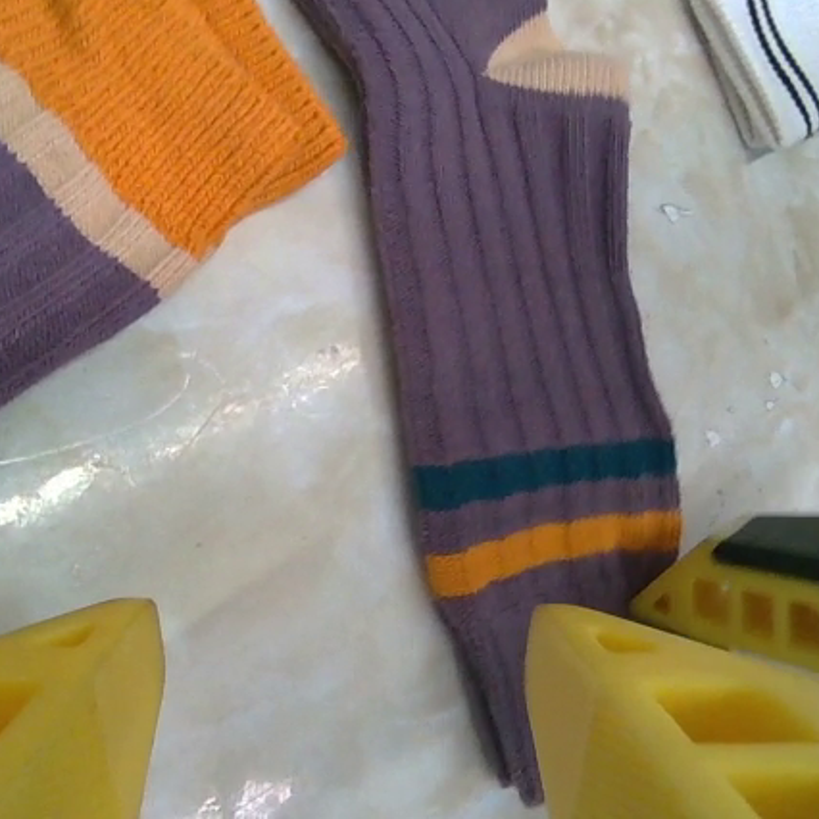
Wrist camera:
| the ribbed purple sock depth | 20 centimeters |
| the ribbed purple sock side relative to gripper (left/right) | Right |
